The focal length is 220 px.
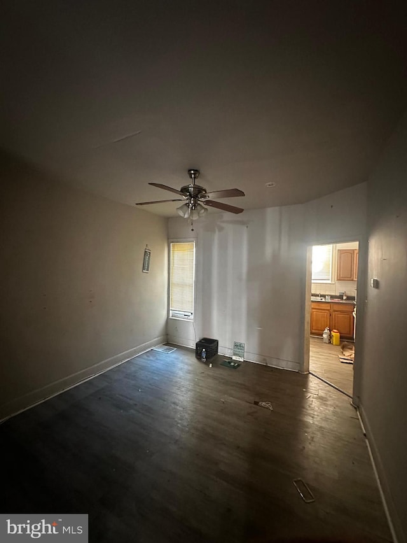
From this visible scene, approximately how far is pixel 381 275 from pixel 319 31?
1.82 metres

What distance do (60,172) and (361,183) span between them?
3567mm

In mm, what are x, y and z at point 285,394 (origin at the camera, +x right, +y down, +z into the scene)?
(1106, 1657, 2961)

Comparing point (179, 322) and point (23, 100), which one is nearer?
point (23, 100)

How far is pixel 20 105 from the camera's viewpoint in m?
1.48

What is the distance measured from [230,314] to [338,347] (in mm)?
2488

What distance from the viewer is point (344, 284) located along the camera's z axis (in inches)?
213

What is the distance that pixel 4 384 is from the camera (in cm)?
239

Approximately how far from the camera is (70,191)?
2975 mm

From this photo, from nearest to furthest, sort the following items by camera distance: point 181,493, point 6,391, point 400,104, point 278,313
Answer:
point 400,104, point 181,493, point 6,391, point 278,313

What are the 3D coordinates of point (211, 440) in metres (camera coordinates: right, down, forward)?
(0.08, 1.65, 2.16)

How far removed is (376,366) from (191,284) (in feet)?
10.8

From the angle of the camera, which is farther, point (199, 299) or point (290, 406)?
point (199, 299)

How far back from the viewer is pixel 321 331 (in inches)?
205

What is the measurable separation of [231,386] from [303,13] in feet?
11.5

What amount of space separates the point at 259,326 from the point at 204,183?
2.57m

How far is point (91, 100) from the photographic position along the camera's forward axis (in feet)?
4.66

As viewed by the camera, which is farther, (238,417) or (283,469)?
(238,417)

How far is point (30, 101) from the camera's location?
1.44 m

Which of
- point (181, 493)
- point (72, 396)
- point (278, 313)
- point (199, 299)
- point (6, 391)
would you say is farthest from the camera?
point (199, 299)

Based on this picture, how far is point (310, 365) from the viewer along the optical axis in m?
3.82

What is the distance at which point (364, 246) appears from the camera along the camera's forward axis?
261cm

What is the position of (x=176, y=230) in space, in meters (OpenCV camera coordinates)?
(-0.58, -0.89, 4.73)
